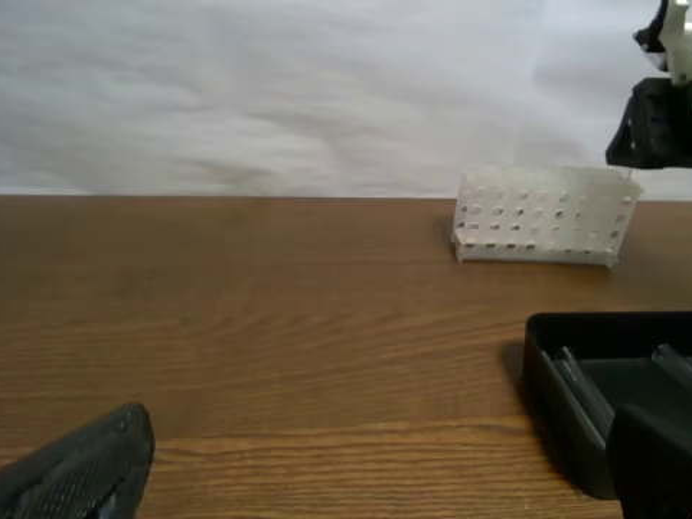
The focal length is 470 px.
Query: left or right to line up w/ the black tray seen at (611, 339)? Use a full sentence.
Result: Horizontally, the black tray seen at (611, 339) is offset from the gripper to the right.
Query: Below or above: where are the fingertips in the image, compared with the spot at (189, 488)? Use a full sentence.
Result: The fingertips appear above the spot at (189, 488) in the image.
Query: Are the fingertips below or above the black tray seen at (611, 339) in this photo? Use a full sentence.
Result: In the photo, the fingertips are below the black tray seen at (611, 339).
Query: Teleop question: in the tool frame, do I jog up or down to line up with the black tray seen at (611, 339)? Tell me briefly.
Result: Shift down.
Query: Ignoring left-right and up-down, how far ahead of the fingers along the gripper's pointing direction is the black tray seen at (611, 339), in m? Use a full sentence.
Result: The gripper's remaining advance to be level with the black tray seen at (611, 339) is 0.239 m.
